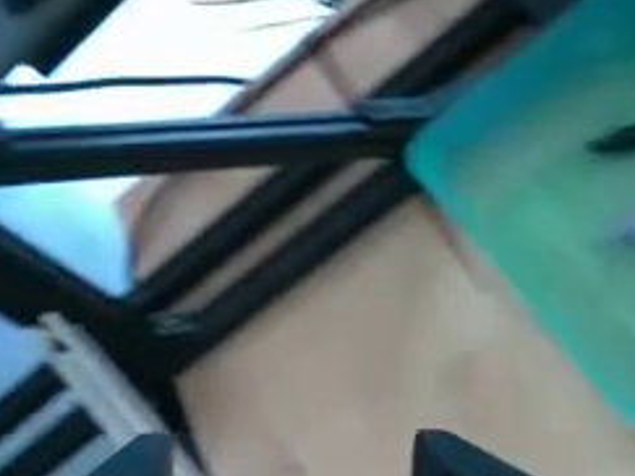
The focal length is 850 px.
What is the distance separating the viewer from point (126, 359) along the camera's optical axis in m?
0.500

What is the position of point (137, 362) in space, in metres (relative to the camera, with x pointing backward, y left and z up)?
(-0.507, 0.111, -0.076)

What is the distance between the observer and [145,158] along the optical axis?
41.8cm

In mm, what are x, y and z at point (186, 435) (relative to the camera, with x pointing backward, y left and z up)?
(-507, 80, -121)

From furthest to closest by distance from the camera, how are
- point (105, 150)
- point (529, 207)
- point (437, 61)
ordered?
1. point (437, 61)
2. point (529, 207)
3. point (105, 150)

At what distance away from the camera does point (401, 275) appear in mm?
486

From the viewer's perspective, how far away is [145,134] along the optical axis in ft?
1.371

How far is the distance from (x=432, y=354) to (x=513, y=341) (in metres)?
0.043

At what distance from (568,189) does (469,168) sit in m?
0.051

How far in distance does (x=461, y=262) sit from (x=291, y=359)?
0.111m

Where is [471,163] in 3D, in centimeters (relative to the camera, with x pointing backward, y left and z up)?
(-46.8, -8.0, 3.8)

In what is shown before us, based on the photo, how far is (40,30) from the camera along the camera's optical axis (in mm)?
737

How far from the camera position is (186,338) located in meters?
0.518

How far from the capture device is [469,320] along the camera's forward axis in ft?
1.475

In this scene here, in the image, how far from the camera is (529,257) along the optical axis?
45.0 centimetres

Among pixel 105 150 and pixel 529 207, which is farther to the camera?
pixel 529 207

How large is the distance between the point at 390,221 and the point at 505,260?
0.080 meters

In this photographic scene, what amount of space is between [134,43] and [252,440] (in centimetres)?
44.5

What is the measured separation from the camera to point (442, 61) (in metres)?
0.529

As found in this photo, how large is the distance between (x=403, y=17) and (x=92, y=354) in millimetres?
305

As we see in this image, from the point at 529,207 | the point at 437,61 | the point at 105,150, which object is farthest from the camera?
the point at 437,61

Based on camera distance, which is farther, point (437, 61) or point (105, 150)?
point (437, 61)
